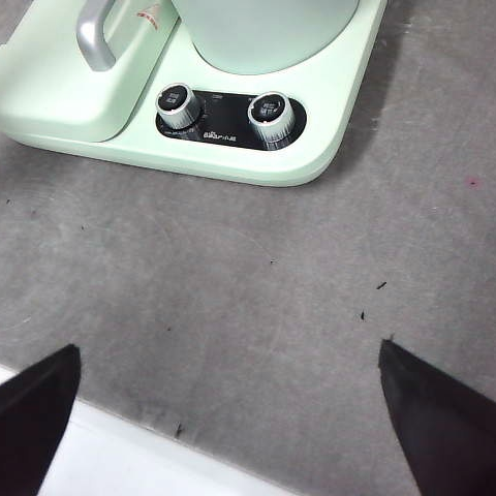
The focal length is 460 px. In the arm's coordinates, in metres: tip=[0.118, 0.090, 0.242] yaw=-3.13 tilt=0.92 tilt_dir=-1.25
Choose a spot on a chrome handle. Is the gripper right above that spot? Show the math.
Chrome handle: at (95, 51)
Where the gripper would land: (354, 441)
Offset right in the image ≈ -0.158 m
Offset up in the image ≈ 0.292 m
Image right, in the arm's axes = (cos(yaw), sin(yaw)) = (cos(-3.13), sin(-3.13)) = (-1.000, -0.012)
Image up, in the arm's axes = (-sin(yaw), cos(yaw)) = (0.012, -1.000)
Move = offset right × image right + offset up × image up = -0.158 × (-1.000, -0.012) + 0.292 × (0.012, -1.000) = (0.162, -0.290) m
New position = tip + move = (0.118, 0.090) + (0.162, -0.290) = (0.280, -0.200) m
Distance to move = √(0.162² + (-0.290)²) = 0.332 m
Lined up (within 0.02 m)? 0.332 ≥ 0.02, so no
